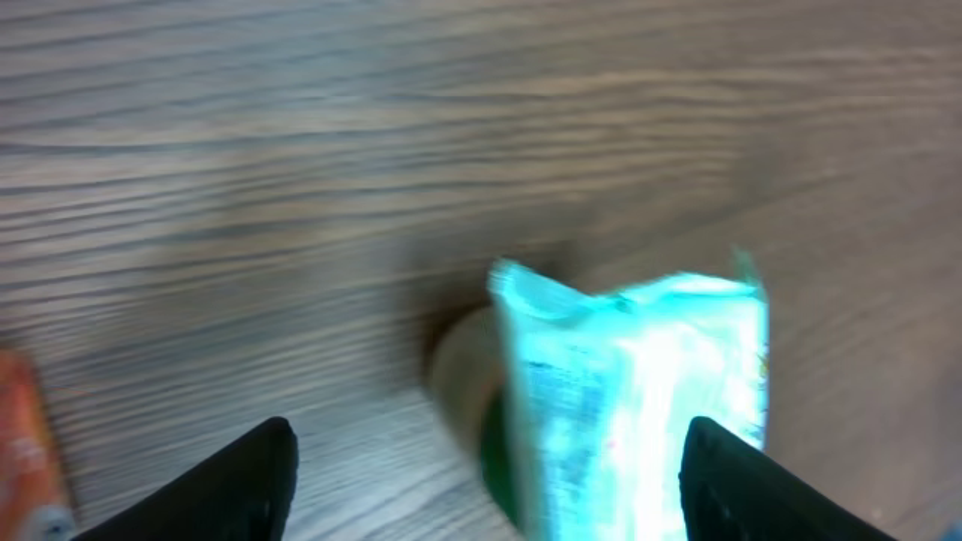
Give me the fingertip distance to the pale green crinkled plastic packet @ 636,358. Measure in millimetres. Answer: 45 mm.
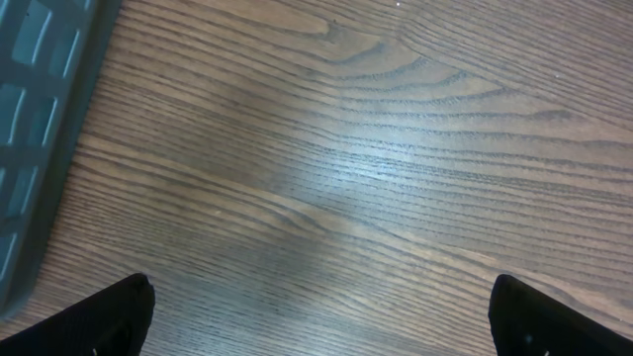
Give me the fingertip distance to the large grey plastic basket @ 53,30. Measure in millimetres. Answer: 164 mm.
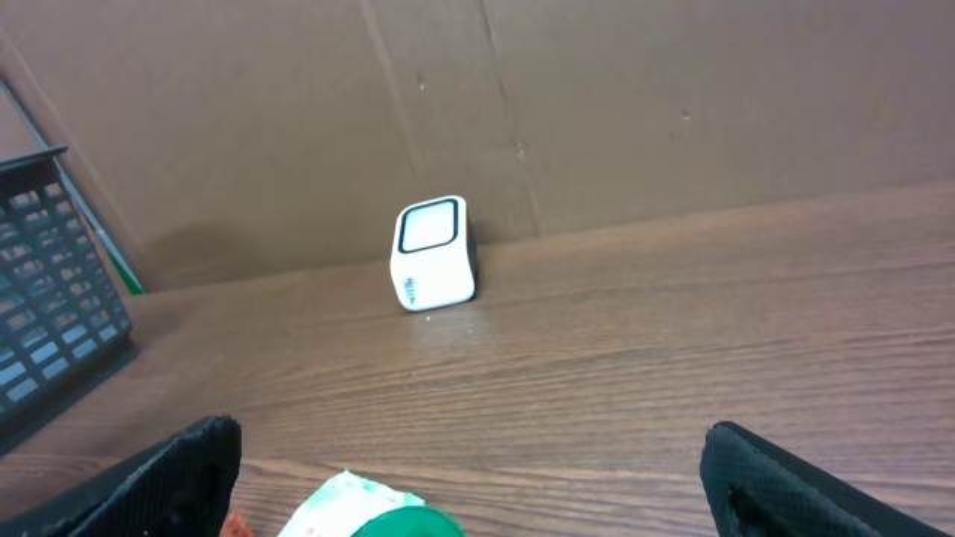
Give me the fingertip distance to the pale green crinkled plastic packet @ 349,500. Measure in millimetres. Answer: 238 mm.
